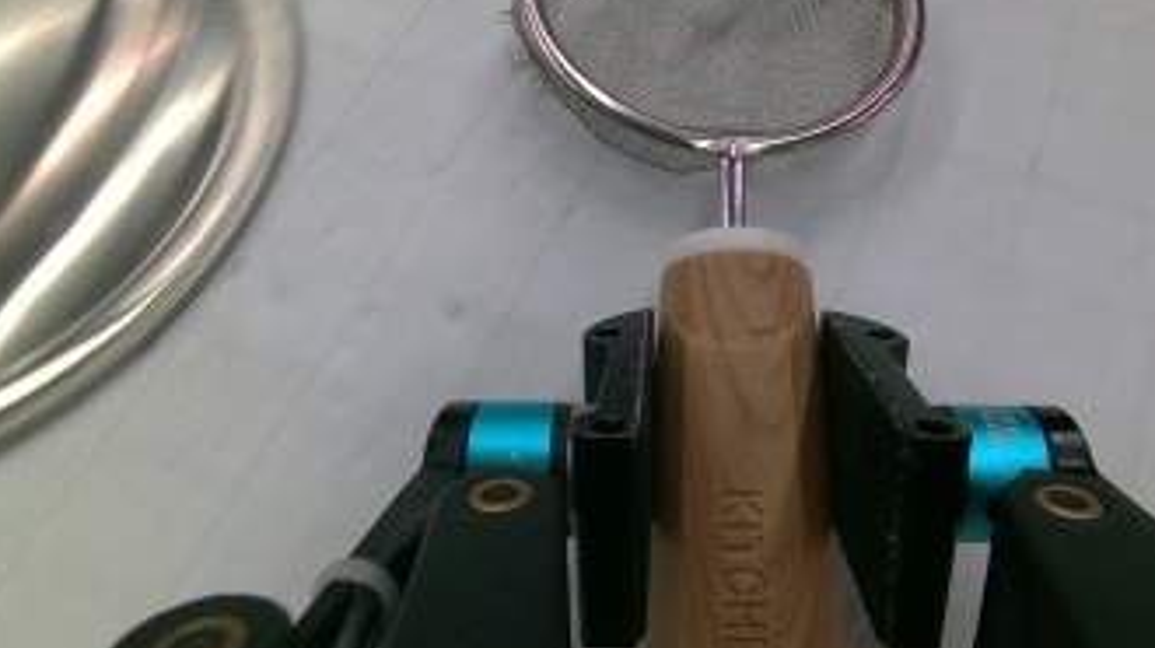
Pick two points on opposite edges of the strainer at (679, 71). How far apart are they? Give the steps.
Physical size: about 5.8 cm
Endpoints: (544, 71), (911, 71)
Apparent size = 911 - 544 = 367 px
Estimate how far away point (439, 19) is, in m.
0.151
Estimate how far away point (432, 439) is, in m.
0.077
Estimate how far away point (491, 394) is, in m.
0.117
